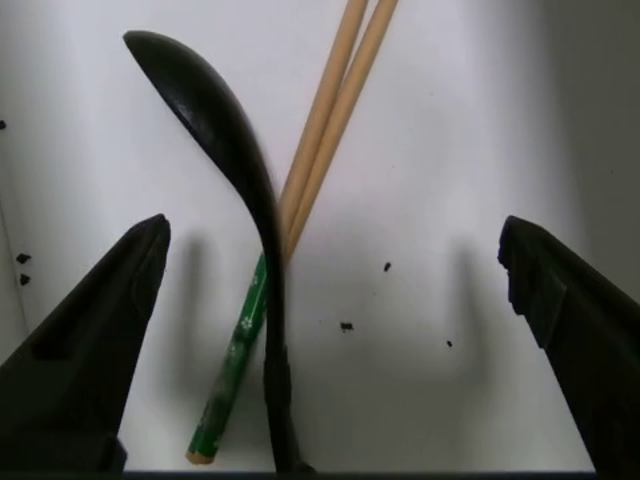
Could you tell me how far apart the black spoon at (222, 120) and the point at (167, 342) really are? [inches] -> 3.1 inches
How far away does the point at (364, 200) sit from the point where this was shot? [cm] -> 15.4 centimetres
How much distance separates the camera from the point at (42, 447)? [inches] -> 2.3 inches
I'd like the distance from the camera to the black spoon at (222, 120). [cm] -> 13.2 centimetres
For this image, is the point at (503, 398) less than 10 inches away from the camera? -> yes
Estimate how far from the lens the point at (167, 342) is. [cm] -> 15.0 centimetres
